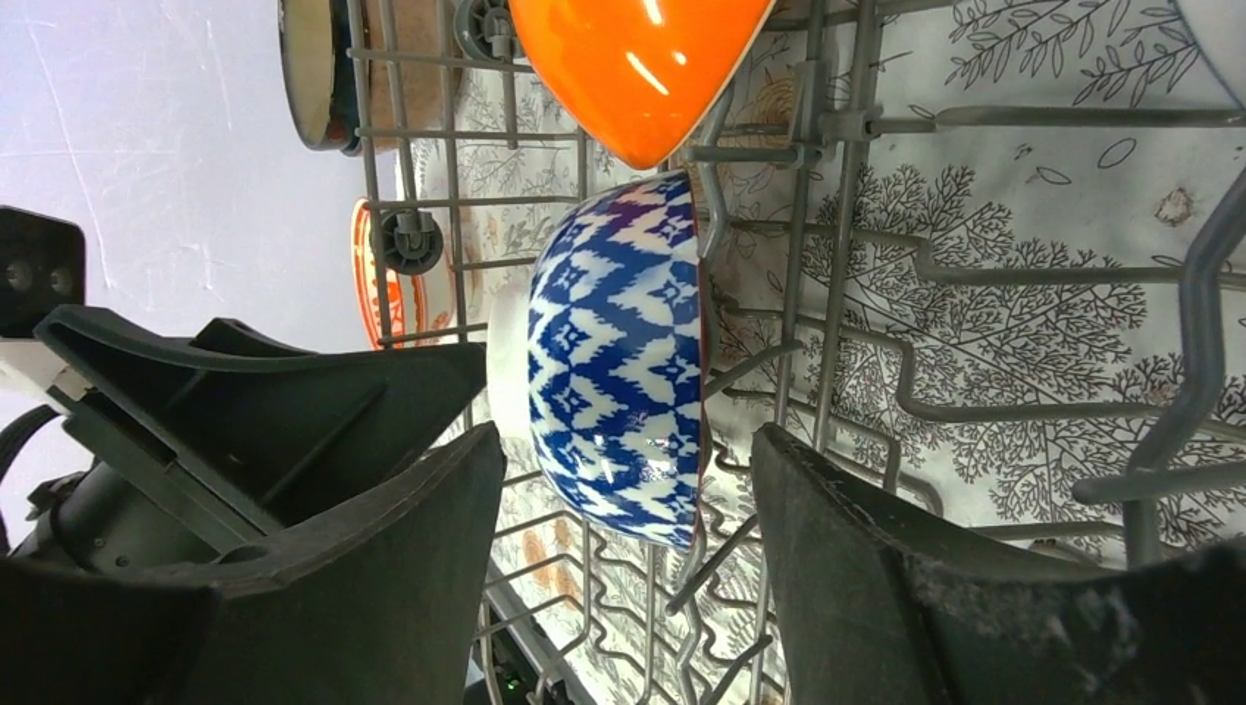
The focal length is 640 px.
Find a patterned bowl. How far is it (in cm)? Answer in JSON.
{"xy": [422, 294], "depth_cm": 39.5}
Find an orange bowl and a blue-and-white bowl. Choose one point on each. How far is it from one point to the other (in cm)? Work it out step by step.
Orange bowl: at (634, 59), depth: about 13.9 cm
Blue-and-white bowl: at (616, 351), depth: about 14.8 cm
Gap across the image: about 6.4 cm
Depth gap = 14.8 - 13.9 = 0.9 cm
Straight-line distance = sqrt(gap across the image^2 + depth gap^2) = sqrt(6.4^2 + 0.9^2) = 6.5 cm
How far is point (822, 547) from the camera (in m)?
0.09
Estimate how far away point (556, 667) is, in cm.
43.5
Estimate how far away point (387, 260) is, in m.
0.28
